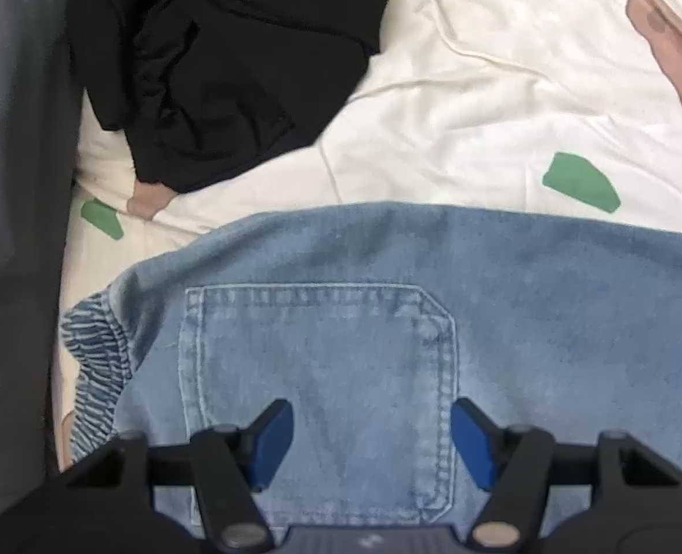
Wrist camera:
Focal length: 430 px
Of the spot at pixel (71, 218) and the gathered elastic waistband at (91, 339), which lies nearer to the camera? the gathered elastic waistband at (91, 339)
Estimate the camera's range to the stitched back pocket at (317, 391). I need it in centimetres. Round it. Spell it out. twenty-three centimetres
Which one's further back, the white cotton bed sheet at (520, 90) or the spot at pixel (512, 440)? the white cotton bed sheet at (520, 90)
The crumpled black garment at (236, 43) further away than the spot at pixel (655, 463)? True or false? true
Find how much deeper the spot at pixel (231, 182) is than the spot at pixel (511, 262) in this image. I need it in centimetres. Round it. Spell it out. seven centimetres
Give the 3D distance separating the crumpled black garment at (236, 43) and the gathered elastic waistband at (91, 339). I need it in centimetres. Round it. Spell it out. twenty-three centimetres
